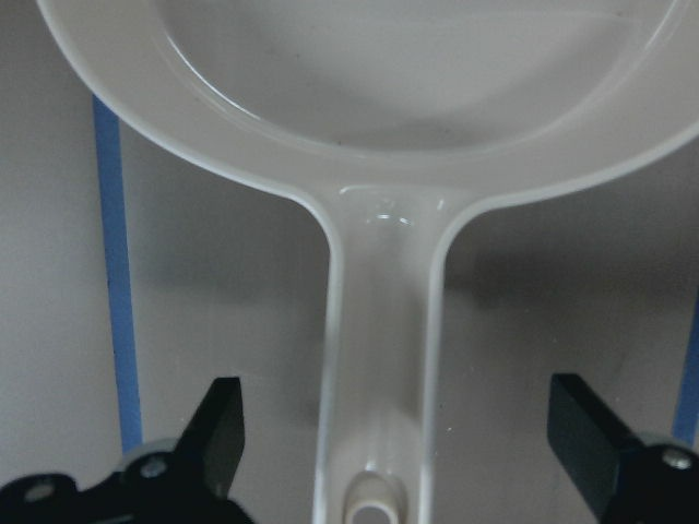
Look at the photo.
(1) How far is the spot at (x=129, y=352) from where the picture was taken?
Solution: Roughly 0.216 meters.
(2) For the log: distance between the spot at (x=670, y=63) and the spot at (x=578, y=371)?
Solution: Roughly 0.117 meters.
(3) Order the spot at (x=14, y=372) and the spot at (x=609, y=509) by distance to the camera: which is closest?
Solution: The spot at (x=609, y=509) is nearer the lens.
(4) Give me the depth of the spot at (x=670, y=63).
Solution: Estimated at 0.163 meters.
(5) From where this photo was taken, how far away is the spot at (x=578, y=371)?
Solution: It's roughly 0.206 meters from the lens.
